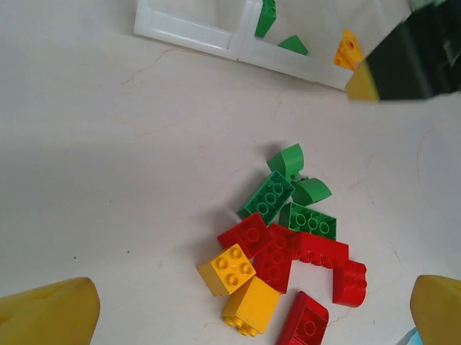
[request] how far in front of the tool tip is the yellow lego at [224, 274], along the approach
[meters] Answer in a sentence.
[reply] Along where the gripper points, the separation between its tips and the yellow lego at [224, 274] is 0.130 m.
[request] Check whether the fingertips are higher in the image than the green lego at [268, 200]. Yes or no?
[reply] No.
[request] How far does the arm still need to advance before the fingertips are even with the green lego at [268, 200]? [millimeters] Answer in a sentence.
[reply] The forward distance from the fingertips along the tool axis to the green lego at [268, 200] is 219 mm.
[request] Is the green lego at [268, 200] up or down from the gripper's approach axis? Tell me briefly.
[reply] It's down.
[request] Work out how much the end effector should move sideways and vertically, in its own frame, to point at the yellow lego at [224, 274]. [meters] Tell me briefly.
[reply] Go 0.022 m left and 0.114 m down.
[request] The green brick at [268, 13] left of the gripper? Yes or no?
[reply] No
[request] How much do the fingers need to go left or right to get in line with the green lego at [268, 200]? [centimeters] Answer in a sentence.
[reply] Seen from the wrist camera, the green lego at [268, 200] is offset from the fingertips by 1.8 cm right.
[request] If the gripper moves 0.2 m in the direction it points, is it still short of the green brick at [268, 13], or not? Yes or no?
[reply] Yes
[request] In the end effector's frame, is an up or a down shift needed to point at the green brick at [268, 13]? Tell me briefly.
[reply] Go up.
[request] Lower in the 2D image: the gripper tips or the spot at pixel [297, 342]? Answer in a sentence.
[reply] In the 2D image, the spot at pixel [297, 342] appears lower than the gripper tips.
